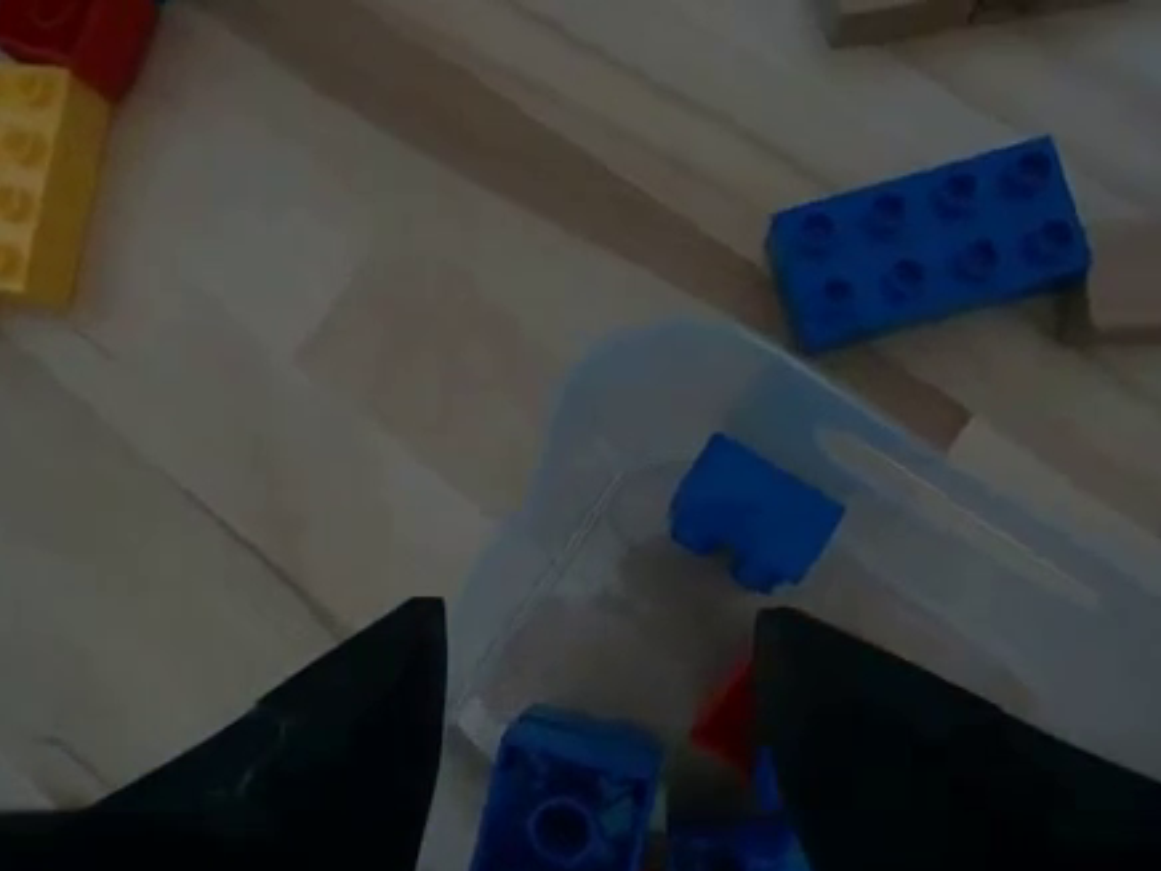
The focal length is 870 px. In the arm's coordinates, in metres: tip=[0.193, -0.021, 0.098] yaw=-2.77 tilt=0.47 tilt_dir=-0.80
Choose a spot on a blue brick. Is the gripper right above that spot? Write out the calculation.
Blue brick: at (571, 795)
Spot straight below the gripper: (654, 587)
Gap right in the image ≈ -0.014 m
Gap up in the image ≈ -0.039 m
Image right, in the arm's axes = (cos(yaw), sin(yaw)) = (cos(-2.77), sin(-2.77)) = (-0.932, -0.363)
Image up, in the arm's axes = (-sin(yaw), cos(yaw)) = (0.363, -0.932)
Move = gap right × image right + gap up × image up = -0.014 × (-0.932, -0.363) + (-0.039) × (0.363, -0.932) = (-0.001, 0.041) m
New position = tip + move = (0.193, -0.021) + (-0.001, 0.041) = (0.192, 0.020) m
Length of the move = √((-0.001)² + 0.041²) = 0.041 m
Lined up (within 0.02 m)? 0.041 ≥ 0.02, so no
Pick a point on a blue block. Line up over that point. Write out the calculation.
Blue block: at (943, 241)
Spot straight below the gripper: (654, 587)
Gap right in the image ≈ 0.066 m
Gap up in the image ≈ 0.079 m
Image right, in the arm's axes = (cos(yaw), sin(yaw)) = (cos(-2.77), sin(-2.77)) = (-0.932, -0.363)
Image up, in the arm's axes = (-sin(yaw), cos(yaw)) = (0.363, -0.932)
Move = gap right × image right + gap up × image up = 0.066 × (-0.932, -0.363) + 0.079 × (0.363, -0.932) = (-0.033, -0.098) m
New position = tip + move = (0.193, -0.021) + (-0.033, -0.098) = (0.160, -0.119) m
Length of the move = √((-0.033)² + (-0.098)²) = 0.103 m
Already lined up (within 0.02 m)? 0.103 ≥ 0.02, so no
